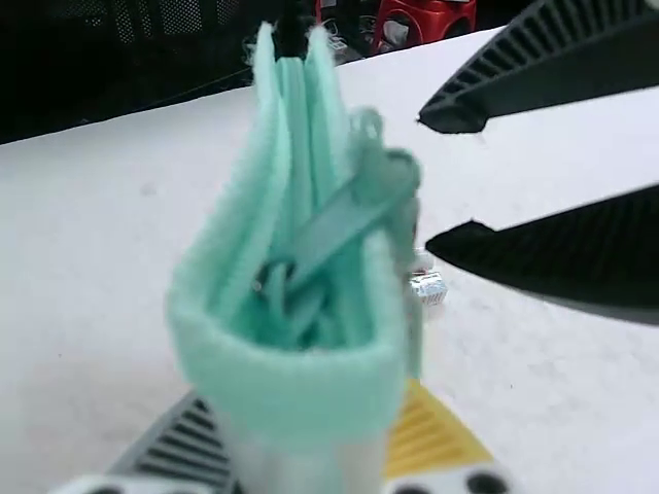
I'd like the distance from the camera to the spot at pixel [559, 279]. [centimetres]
8.0 centimetres
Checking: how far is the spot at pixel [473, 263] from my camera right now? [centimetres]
10.1 centimetres
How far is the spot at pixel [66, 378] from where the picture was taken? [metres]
0.271 metres
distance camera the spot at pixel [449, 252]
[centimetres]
10.7 centimetres
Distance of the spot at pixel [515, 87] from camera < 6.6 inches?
yes
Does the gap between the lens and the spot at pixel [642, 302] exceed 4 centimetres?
yes
